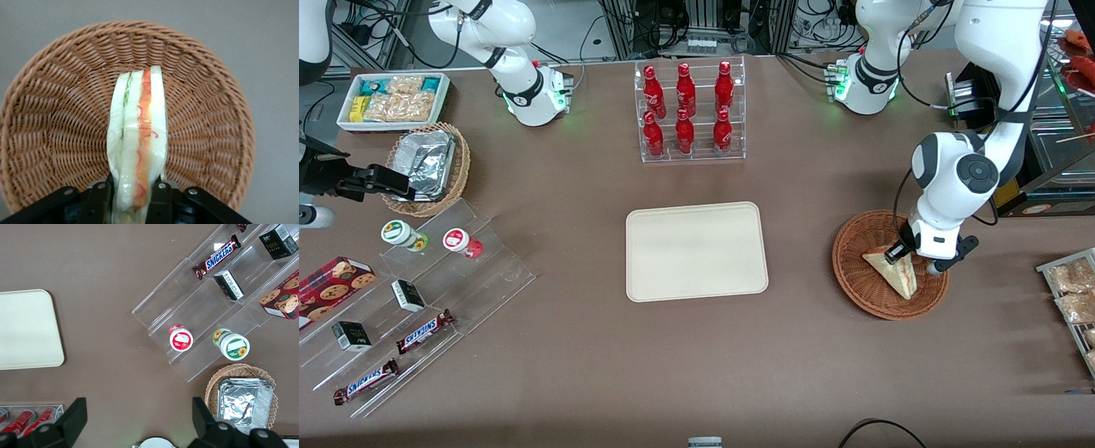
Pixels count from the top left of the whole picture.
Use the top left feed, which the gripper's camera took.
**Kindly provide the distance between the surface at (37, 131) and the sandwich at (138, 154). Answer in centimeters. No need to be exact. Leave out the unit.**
16

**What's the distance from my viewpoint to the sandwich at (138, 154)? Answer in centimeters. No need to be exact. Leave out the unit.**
14

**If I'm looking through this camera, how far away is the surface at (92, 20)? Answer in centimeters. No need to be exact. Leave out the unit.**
25

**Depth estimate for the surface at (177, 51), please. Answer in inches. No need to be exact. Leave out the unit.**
8

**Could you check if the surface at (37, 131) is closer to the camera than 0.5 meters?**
Yes.

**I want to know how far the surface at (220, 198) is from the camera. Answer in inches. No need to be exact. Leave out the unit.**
9

